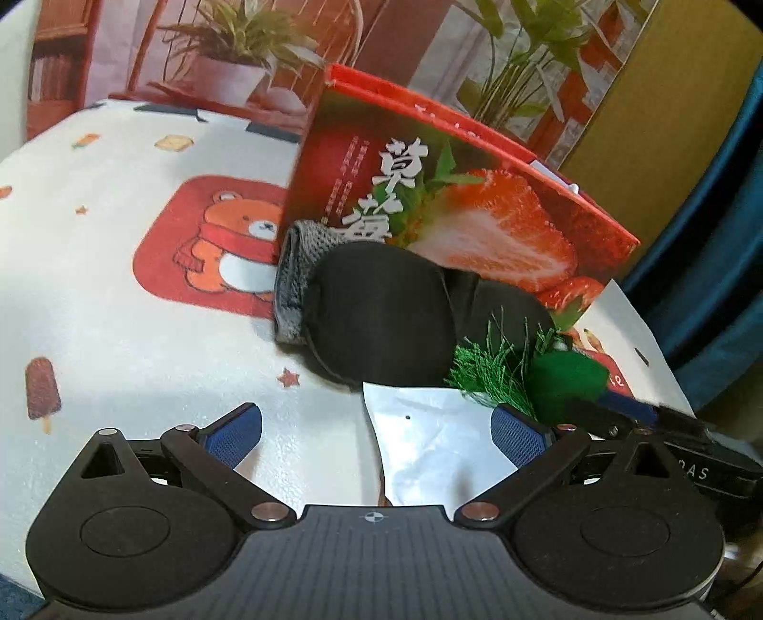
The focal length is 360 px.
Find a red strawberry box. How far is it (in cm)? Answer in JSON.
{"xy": [390, 166], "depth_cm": 21.5}
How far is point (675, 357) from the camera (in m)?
0.481
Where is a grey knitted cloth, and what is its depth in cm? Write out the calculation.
Pixel: (308, 240)
Endpoints: (275, 335), (322, 224)
Size in the image = sqrt((322 - 275)**2 + (335 - 224)**2) = 121 px
Physical size ~ 7.9 cm
Depth = focal length * physical size / size in the image = 360 * 7.9 / 121 = 23.5 cm
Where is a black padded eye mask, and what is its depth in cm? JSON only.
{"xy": [385, 317], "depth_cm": 22.2}
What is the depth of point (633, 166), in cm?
64.6
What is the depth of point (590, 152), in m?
0.666
